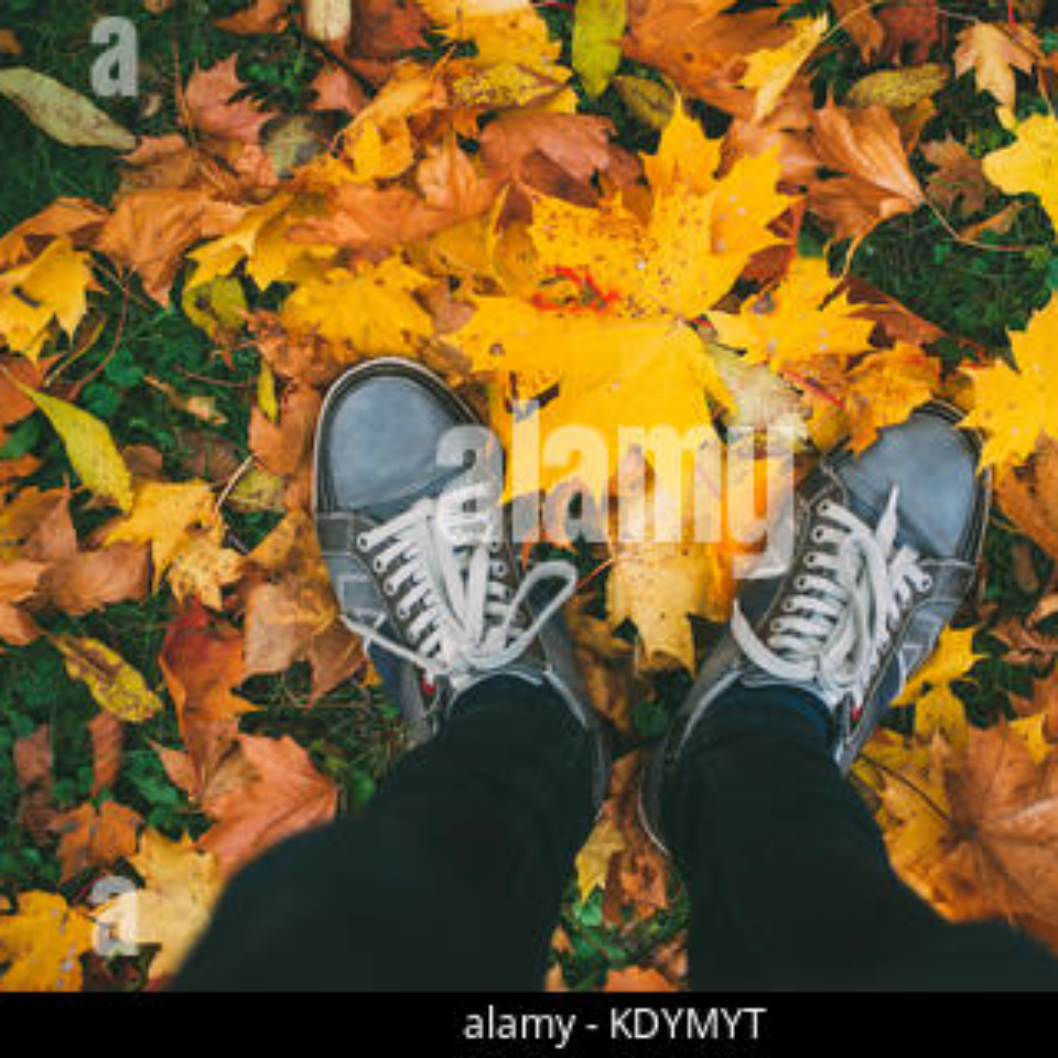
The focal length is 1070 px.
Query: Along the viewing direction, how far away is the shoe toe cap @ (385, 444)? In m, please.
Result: 0.607 m
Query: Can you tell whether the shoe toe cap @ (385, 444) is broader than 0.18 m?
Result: no
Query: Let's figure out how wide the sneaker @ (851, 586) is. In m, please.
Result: 0.112 m
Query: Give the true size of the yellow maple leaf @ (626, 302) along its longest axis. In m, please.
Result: 0.194 m
